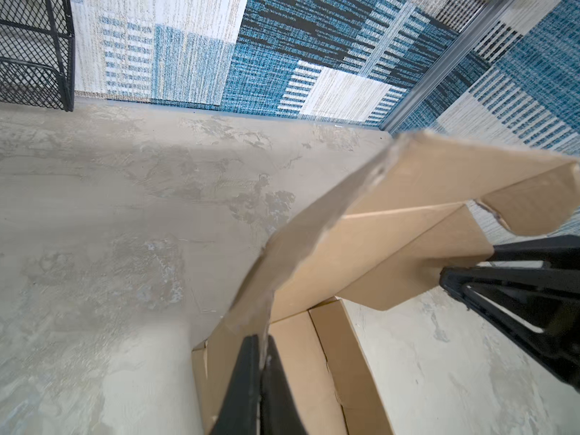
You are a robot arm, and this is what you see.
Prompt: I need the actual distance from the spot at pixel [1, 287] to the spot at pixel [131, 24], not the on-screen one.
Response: about 33.5 cm

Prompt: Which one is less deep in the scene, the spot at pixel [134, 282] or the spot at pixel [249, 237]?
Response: the spot at pixel [134, 282]

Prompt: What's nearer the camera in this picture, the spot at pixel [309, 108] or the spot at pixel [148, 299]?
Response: the spot at pixel [148, 299]

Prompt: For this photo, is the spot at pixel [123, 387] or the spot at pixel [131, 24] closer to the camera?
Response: the spot at pixel [123, 387]

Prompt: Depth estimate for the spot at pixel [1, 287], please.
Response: about 18.2 cm

